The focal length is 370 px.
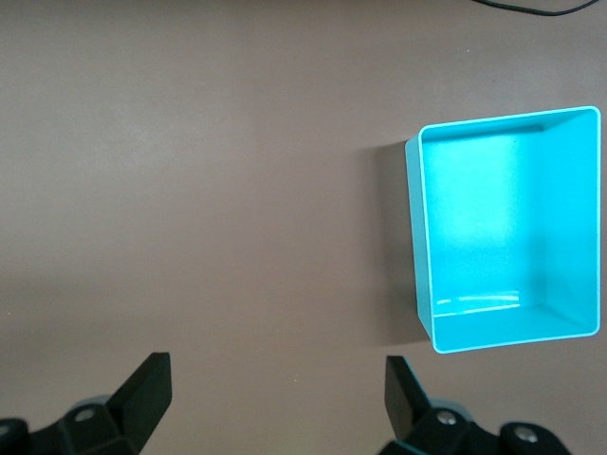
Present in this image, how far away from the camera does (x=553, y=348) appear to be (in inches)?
25.57

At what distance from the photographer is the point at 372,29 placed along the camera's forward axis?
57.2cm

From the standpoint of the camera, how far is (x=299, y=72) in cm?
58.0

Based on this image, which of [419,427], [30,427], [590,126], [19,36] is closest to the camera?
[419,427]

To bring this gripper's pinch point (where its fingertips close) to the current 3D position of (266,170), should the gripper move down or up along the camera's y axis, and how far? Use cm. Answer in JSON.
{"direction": "up", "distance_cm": 15.6}

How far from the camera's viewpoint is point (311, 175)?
23.76 inches

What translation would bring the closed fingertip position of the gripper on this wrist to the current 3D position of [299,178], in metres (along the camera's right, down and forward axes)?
(0.000, -0.142, 0.440)

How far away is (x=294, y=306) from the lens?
0.635m

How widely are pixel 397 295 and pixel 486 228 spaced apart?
0.611 ft

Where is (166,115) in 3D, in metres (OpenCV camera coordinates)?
(-0.224, -0.183, 0.588)

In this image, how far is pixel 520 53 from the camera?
0.579 metres

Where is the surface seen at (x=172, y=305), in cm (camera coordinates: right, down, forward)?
(-23.1, 13.3, 63.3)

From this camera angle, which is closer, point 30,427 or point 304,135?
point 304,135

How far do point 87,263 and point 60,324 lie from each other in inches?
4.91

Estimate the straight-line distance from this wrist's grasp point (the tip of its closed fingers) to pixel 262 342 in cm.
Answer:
50.5

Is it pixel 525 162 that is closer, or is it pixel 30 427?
pixel 525 162

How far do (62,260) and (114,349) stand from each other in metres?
0.179

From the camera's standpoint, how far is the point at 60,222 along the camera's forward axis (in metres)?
0.611

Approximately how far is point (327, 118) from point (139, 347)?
51.1 centimetres

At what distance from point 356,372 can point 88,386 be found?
481mm

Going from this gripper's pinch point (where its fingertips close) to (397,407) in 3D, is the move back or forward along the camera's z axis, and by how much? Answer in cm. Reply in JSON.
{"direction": "back", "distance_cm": 3.6}

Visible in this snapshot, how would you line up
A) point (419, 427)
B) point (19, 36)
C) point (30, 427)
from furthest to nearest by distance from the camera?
point (30, 427) → point (19, 36) → point (419, 427)

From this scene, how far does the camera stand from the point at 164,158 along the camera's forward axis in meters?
0.597

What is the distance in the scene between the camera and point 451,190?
1.995ft

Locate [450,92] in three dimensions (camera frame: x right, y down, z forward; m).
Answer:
(0.232, -0.220, 0.587)

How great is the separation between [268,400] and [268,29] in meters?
0.628
